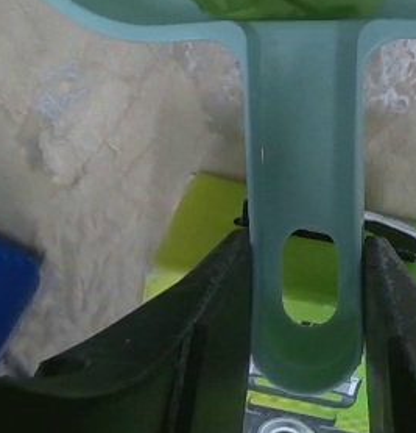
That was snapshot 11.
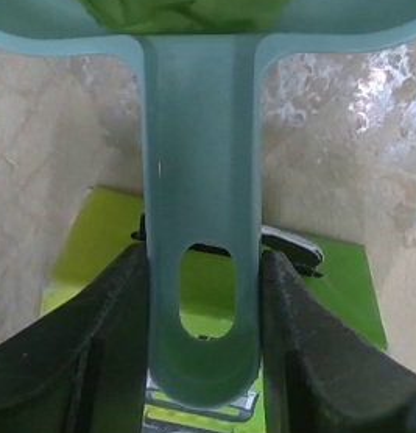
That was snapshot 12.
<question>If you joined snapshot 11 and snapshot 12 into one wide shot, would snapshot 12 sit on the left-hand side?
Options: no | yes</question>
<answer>no</answer>
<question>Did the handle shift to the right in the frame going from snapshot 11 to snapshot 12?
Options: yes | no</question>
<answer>no</answer>
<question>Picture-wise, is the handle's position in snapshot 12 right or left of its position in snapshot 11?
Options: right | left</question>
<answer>left</answer>
